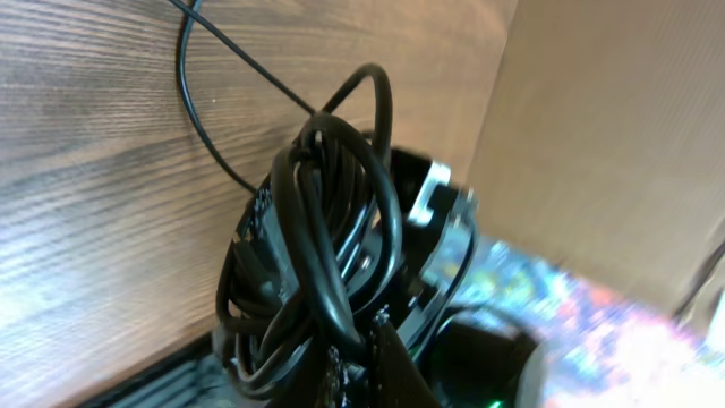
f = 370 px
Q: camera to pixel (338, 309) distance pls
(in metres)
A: 0.078 metres.
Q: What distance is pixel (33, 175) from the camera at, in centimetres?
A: 20.6 centimetres.
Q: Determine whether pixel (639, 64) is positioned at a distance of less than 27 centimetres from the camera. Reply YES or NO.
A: NO.
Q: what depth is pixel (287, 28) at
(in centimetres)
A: 30.3 centimetres.
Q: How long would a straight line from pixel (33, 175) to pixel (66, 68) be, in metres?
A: 0.063 metres.
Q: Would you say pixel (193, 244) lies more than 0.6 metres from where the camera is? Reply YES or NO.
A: NO.
